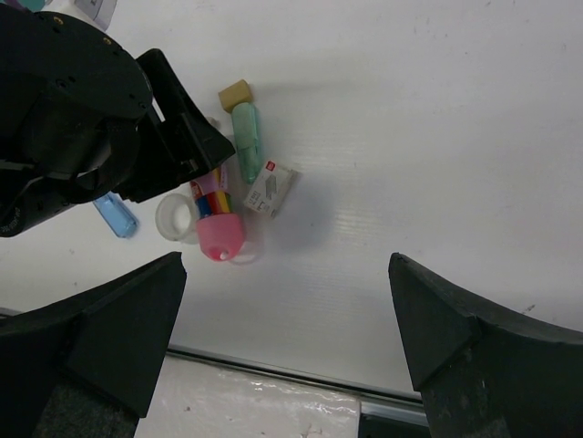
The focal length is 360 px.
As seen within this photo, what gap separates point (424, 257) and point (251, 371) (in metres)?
0.20

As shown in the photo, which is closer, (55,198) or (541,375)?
(541,375)

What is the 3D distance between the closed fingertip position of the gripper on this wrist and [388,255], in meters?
0.19

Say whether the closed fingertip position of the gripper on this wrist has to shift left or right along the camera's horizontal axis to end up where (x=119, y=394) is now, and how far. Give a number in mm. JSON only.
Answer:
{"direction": "left", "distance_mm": 44}

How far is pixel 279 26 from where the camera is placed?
1.243 ft

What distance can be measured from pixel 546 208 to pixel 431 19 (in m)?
0.20

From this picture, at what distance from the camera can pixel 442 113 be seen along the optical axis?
0.32 m

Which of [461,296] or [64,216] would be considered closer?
[461,296]

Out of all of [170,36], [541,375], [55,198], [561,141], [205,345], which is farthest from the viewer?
[170,36]

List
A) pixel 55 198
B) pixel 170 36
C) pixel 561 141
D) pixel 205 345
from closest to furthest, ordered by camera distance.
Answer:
pixel 55 198 → pixel 561 141 → pixel 205 345 → pixel 170 36

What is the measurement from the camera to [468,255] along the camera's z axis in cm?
29.7

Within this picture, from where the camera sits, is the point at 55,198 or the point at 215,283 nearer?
the point at 55,198

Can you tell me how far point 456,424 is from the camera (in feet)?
0.28

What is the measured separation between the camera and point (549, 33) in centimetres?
29.7

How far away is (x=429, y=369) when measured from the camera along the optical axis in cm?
10.2

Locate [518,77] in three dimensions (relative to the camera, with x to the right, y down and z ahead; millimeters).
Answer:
(186, -118, 300)

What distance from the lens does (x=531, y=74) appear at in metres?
0.30

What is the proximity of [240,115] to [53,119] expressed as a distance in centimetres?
23.3

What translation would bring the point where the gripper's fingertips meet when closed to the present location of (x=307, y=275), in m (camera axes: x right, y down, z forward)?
(0.013, 0.036, 0.189)

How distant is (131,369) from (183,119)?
202mm

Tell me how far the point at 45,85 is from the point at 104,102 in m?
0.02

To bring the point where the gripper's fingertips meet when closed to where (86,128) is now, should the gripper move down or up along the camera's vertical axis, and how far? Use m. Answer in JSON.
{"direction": "up", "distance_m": 0.057}

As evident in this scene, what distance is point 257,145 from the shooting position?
362 mm

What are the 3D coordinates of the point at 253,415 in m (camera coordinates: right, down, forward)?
(-0.043, 0.188, 0.335)

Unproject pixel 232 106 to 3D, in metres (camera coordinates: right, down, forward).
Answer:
(-0.070, -0.116, 0.376)

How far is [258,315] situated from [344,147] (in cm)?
18.3

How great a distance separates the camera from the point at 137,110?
0.17m
